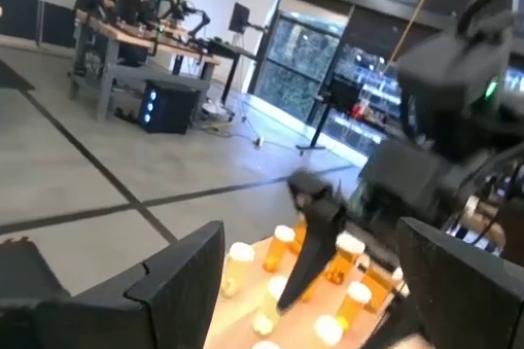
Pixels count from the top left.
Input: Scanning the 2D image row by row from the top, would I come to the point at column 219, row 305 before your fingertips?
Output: No.
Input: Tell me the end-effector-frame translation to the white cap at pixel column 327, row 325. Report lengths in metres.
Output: Go 0.035 m to the right, 0.186 m down and 0.151 m forward.
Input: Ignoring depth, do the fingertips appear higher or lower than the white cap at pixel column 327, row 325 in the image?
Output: In the image, the fingertips appear higher than the white cap at pixel column 327, row 325.
